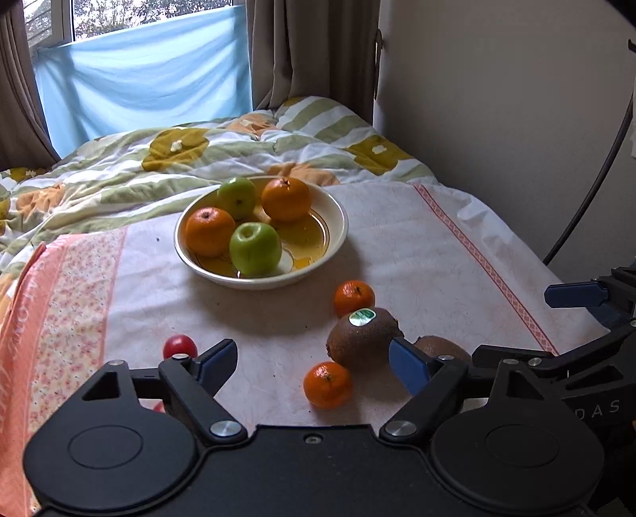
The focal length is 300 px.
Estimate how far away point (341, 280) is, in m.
0.31
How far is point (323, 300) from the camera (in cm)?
29.5
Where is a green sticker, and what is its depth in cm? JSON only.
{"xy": [358, 318], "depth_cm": 23.3}
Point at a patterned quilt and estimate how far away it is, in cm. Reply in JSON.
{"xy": [120, 180], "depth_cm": 78.9}
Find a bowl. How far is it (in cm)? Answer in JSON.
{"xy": [328, 210], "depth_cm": 36.5}
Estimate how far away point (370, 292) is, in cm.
27.0
